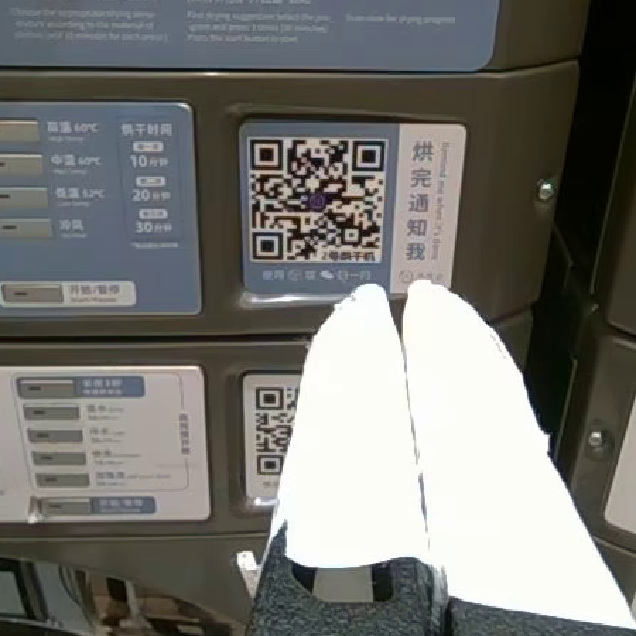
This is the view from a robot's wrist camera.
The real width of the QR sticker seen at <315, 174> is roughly 6.2 cm.
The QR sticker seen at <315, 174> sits 40.8 cm from the camera.
